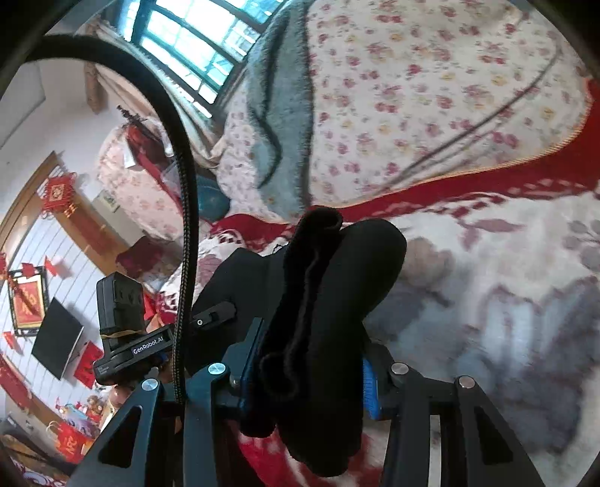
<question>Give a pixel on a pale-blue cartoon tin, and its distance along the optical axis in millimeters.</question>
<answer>I'd need a view that shows the pale-blue cartoon tin, and this one doesn't.</answer>
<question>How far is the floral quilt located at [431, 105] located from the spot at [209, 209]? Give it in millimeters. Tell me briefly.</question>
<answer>Close to 1233 mm.</answer>
